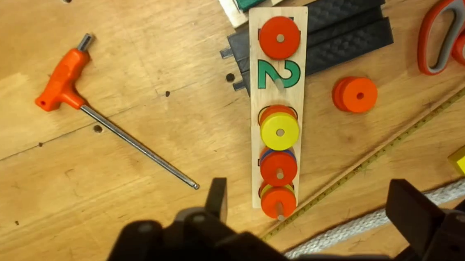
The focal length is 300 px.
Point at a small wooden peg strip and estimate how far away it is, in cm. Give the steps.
Location: (255, 94)
Edges: (251, 112), (303, 113)
Size in pixels = √((303 − 251)² + (113 − 112)²) = 52 px
Physical size ≈ 5.3 cm
Depth = focal length × physical size ÷ size in pixels = 300 × 5.3 ÷ 52 = 30.6 cm
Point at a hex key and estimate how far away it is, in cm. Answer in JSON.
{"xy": [68, 82], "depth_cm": 30.6}
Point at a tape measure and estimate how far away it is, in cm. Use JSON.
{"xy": [357, 167], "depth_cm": 33.9}
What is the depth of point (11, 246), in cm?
38.7
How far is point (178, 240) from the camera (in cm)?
11.1
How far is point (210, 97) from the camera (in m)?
0.327
